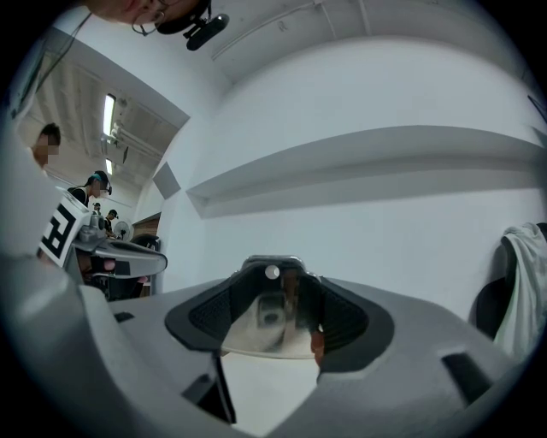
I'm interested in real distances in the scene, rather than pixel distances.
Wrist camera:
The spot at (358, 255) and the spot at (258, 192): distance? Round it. Around 50 cm.
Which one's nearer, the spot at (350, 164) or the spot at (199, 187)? The spot at (350, 164).
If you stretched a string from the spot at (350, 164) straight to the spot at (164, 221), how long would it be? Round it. Around 115 cm.
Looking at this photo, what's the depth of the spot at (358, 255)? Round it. Around 35 cm.
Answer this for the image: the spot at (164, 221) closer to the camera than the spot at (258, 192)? Nope.
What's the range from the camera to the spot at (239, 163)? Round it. Around 50 cm.
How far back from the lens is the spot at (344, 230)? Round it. Around 40 cm.
